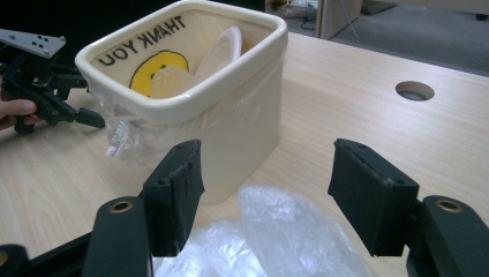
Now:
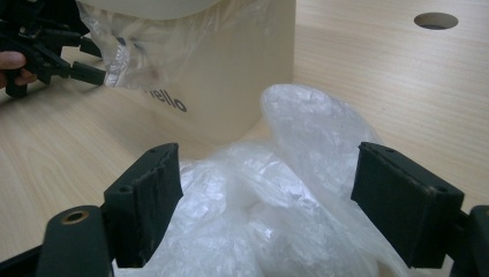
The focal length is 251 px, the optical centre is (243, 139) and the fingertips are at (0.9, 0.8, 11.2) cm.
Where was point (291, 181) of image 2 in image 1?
[256, 274]
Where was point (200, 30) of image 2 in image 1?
[189, 129]
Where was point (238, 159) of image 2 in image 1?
[214, 247]
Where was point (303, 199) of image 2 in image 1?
out of view
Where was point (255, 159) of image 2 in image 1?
[229, 246]
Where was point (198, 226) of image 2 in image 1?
out of view
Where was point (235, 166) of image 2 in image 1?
[211, 255]
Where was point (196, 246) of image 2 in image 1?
out of view
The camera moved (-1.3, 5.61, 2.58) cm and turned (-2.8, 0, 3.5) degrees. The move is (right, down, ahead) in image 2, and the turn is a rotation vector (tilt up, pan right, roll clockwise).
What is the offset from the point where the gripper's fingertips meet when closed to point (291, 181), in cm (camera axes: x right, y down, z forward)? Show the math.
Match in image 1: (256, 274)
Lens distortion: small
Corrected for the turn = (256, 274) rotated by (2.8, 0, -3.5) degrees = (263, 258)
Shift in y = 258 - 181 = 77 px
Pixels from centre = 258 - 139 = 119 px
Depth = (focal length × move down - pixels from centre × move ahead) / shift = (251 × 5.61 - 119 × 2.58) / 77 = (1408.11 - 307.02) / 77 = 1101.09 / 77 = 14.3 cm
Right of the camera = (x - centre x) × depth / focal length = (291 - 243) × 14.3 / 251 = 2.7 cm
Down from the camera = (y - centre y) × depth / focal length = (181 - 139) × 14.3 / 251 = 2.4 cm
Offset = (right, down, depth) - fingertips = (2.7, 2.4, 14.3) - (0.9, 0.8, 11.2) = (1.8, 1.6, 3.1) cm
Would the fingertips close on that exact spot? no
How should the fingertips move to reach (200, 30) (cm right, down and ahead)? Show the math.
Match in image 1: (189, 129)
Lens distortion: small
Corrected for the turn = (189, 129) rotated by (2.8, 0, -3.5) degrees = (188, 120)
Shift in y = 120 - 30 = 90 px
Pixels from centre = 120 - 139 = -19 px
Depth = (focal length × move down - pixels from centre × move ahead) / shift = (251 × 5.61 - (-19) × 2.58) / 90 = (1408.11 - (-49.02)) / 90 = 1457.13 / 90 = 16.2 cm
Right of the camera = (x - centre x) × depth / focal length = (200 - 243) × 16.2 / 251 = -2.8 cm
Down from the camera = (y - centre y) × depth / focal length = (30 - 139) × 16.2 / 251 = -7.0 cm
Offset = (right, down, depth) - fingertips = (-2.8, -7.0, 16.2) - (0.9, 0.8, 11.2) = (-3.7, -7.8, 5.0) cm
Would the fingertips close on that exact spot? no
